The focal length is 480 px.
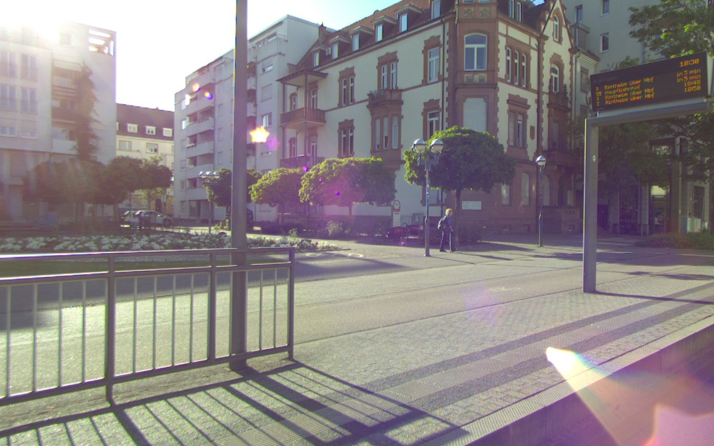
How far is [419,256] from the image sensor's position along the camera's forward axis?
15592 mm

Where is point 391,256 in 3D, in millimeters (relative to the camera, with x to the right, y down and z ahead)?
(1120, 1027, 15178)

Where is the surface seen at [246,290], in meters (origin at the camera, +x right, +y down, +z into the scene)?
(-2.07, 1.23, 9.13)

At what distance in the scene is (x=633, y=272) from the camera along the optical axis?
1029 cm

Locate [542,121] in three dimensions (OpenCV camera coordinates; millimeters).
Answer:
(12943, -6762, 32811)

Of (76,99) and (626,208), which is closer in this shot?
(626,208)

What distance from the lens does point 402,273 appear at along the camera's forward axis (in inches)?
445

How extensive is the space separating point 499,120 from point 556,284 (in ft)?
75.7

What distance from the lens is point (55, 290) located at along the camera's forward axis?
29.3 feet

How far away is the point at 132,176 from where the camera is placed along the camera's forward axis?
28.9 metres

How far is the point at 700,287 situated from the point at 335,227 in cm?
2035

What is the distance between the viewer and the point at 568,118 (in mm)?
34665

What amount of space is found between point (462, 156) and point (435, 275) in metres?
9.89

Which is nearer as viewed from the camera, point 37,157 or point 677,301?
point 677,301

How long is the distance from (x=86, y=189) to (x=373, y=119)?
20963mm

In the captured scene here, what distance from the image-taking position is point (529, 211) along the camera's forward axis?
32.2m

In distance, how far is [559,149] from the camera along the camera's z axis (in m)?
32.4

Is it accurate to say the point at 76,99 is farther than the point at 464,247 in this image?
Yes

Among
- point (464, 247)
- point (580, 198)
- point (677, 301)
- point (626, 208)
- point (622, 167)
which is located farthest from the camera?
point (580, 198)

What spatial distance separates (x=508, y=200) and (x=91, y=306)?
27.3 metres

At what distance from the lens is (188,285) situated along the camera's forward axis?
977 cm

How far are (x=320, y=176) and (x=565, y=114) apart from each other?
63.3 feet

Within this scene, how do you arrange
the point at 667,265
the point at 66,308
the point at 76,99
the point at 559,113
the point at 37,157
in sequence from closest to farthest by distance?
the point at 66,308 < the point at 667,265 < the point at 559,113 < the point at 37,157 < the point at 76,99
